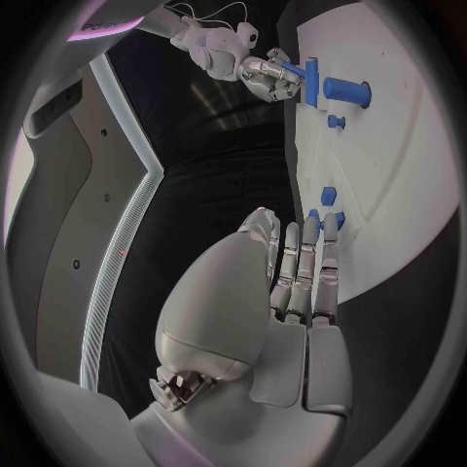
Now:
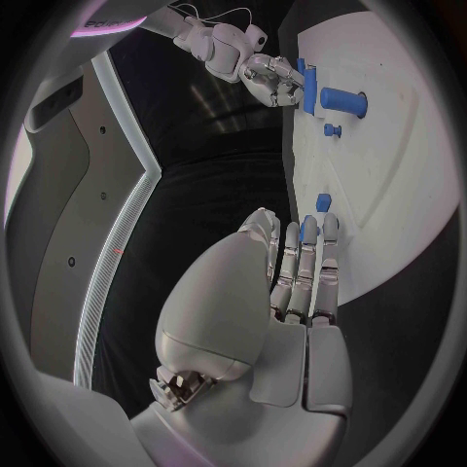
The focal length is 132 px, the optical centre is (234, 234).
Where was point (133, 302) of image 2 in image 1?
[138, 302]
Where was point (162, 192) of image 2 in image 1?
[165, 191]
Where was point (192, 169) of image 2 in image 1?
[194, 168]
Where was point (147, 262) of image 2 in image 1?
[151, 262]
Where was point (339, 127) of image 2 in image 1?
[342, 119]
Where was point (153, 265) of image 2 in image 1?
[157, 264]
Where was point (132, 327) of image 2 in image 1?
[138, 327]
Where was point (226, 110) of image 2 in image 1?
[227, 107]
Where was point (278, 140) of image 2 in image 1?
[280, 136]
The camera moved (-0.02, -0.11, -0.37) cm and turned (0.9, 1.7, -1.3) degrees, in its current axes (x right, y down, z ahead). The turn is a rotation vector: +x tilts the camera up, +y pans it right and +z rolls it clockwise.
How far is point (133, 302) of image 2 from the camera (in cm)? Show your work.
Match in image 1: (138, 302)
Lens distortion: too large to triangulate
Depth ≈ 86.3 cm
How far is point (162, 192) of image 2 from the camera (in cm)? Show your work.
Match in image 1: (165, 191)
Lens distortion: too large to triangulate
Depth ≈ 147.1 cm
